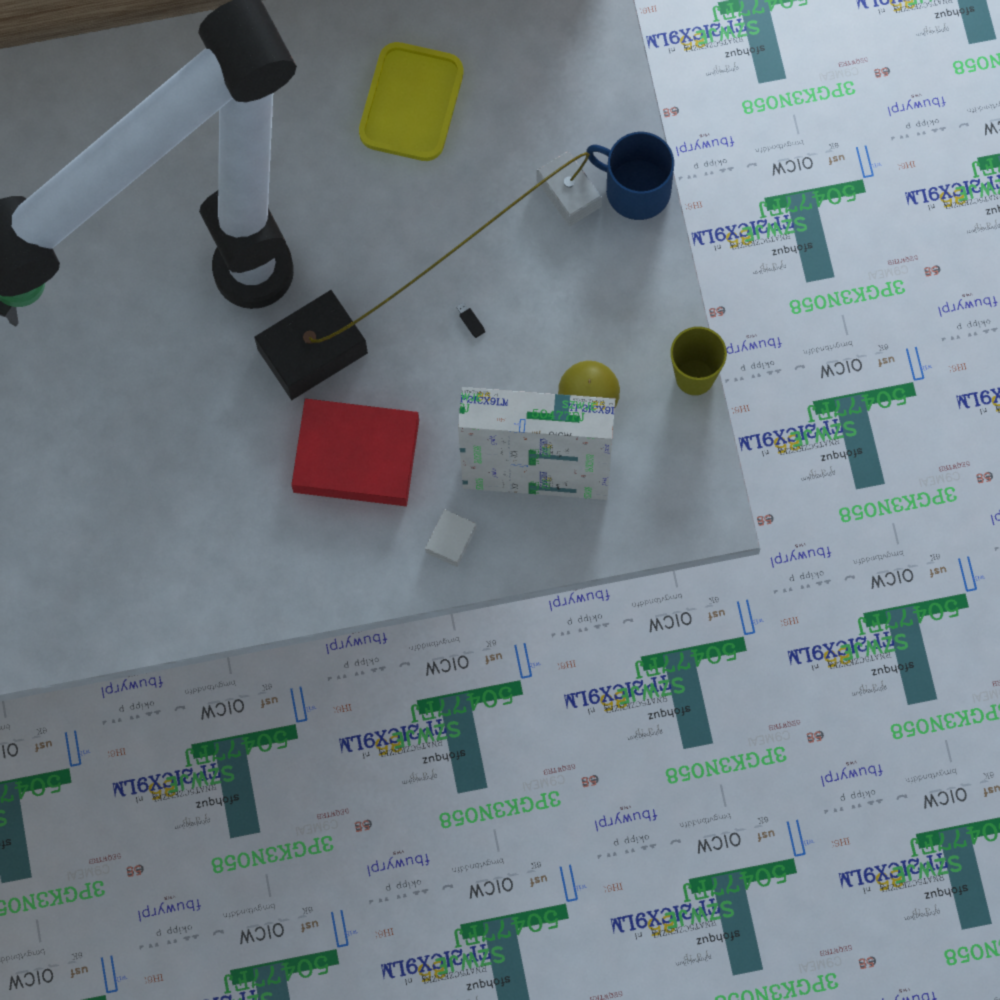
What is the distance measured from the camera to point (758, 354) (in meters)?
5.154

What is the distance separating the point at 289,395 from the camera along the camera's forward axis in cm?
418.9

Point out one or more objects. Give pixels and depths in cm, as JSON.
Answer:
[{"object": "mug", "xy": [637, 174], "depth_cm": 428.9}, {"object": "plug", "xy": [470, 320], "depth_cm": 422.7}]

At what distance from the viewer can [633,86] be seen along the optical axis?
4.331 m

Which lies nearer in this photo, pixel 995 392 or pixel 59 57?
pixel 59 57

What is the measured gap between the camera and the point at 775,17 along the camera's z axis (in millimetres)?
5328

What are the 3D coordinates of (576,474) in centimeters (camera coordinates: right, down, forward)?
(10.1, -3.4, 405.7)

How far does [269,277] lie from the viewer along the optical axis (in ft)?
13.843

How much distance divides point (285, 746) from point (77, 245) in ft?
3.476

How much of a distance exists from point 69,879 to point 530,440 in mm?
1408

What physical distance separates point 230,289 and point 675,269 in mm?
617

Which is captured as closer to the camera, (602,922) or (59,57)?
(59,57)

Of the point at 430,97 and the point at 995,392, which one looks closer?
the point at 430,97

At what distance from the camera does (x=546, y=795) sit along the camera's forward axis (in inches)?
194.78

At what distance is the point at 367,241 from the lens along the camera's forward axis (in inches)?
168.11

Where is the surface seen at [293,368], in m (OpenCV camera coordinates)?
(-0.280, -0.179, 4.156)

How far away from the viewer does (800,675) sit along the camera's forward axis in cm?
499.8

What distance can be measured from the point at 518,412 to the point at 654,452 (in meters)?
0.333
